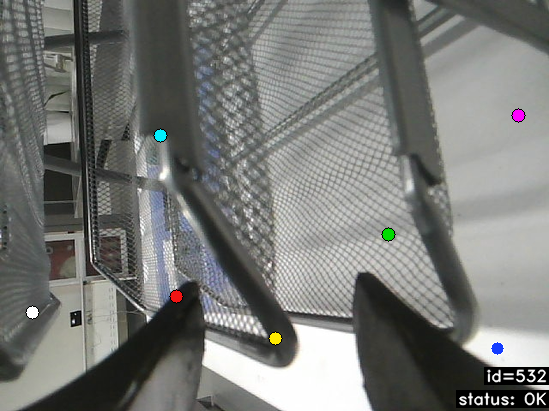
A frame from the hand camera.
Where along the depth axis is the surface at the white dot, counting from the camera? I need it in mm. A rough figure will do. about 142 mm
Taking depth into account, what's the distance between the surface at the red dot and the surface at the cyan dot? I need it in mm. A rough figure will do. about 48 mm
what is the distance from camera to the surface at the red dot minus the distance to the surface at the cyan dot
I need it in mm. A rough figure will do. about 33 mm
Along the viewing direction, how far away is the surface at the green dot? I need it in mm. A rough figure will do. about 220 mm
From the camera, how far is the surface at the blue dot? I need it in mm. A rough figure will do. about 170 mm
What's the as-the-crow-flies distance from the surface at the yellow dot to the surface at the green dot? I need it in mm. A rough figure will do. about 145 mm
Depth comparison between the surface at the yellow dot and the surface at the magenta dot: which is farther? the surface at the magenta dot
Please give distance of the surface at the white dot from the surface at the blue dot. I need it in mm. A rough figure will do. about 173 mm
